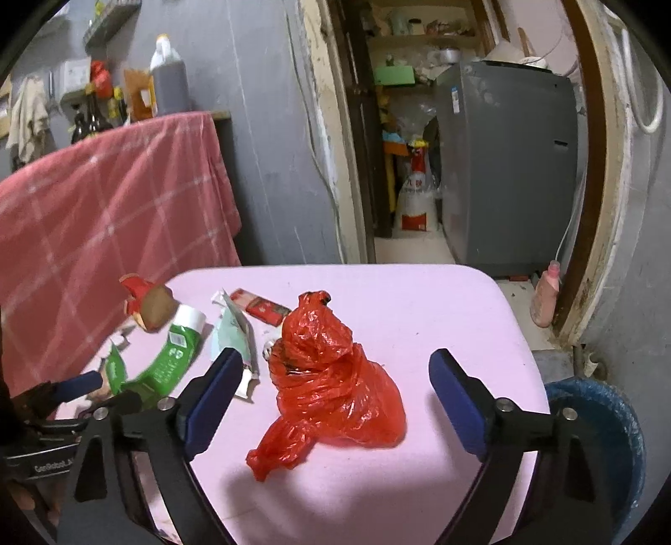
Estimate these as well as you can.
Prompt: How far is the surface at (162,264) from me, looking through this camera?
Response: 34.4 centimetres

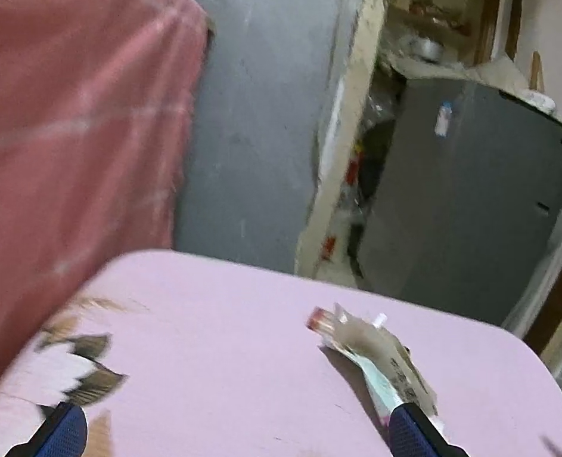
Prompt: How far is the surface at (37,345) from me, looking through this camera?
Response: 16.7 centimetres

